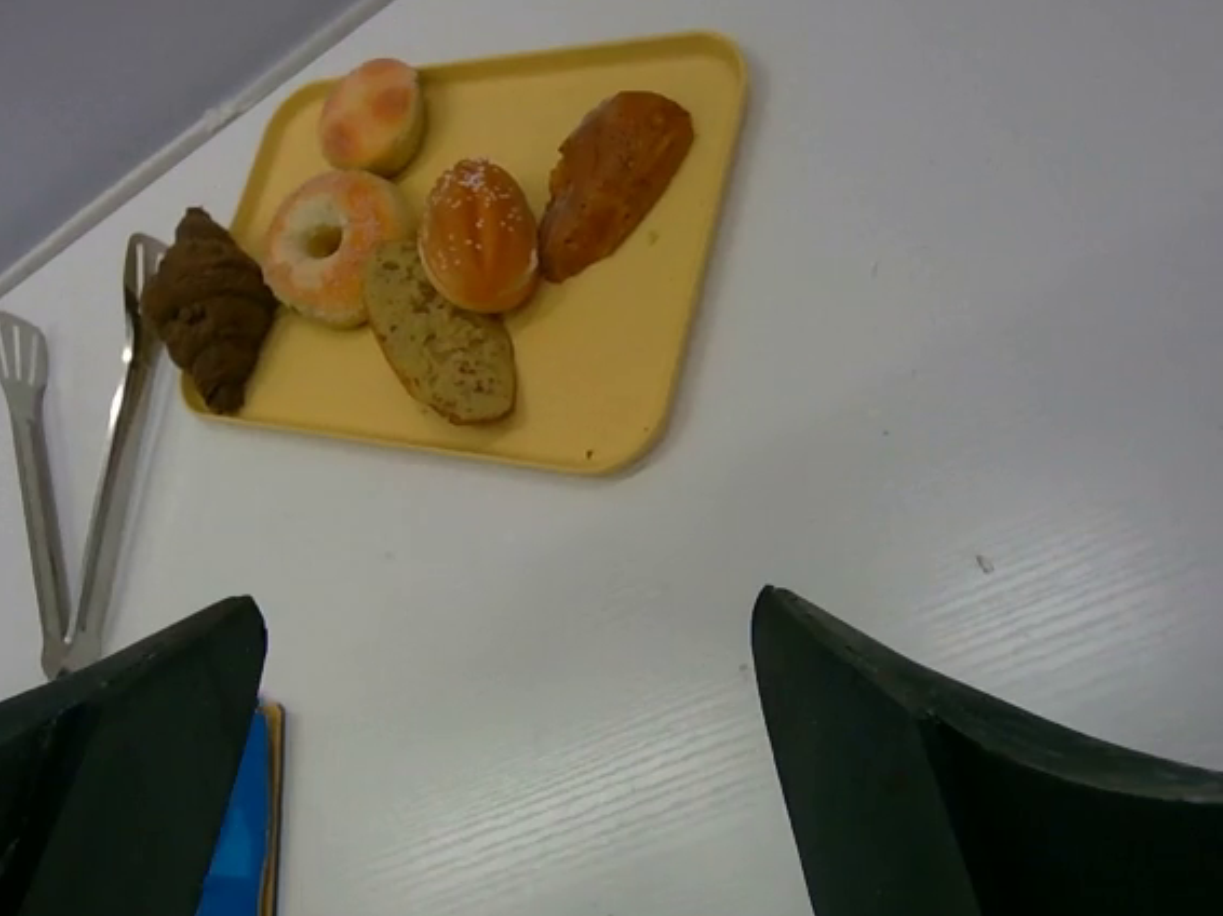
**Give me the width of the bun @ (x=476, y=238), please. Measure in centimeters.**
5.3cm wide.

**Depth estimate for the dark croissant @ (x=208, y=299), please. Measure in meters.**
Close to 0.452m.

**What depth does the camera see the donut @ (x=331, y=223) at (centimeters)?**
The camera is 43.9cm from the donut @ (x=331, y=223).

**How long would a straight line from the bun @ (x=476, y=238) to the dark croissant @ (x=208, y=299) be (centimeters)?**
Close to 16.9cm.

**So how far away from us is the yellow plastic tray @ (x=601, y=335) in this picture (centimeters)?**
Somewhere near 38.3cm.

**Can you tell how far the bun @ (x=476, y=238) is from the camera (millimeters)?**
I'd estimate 371mm.

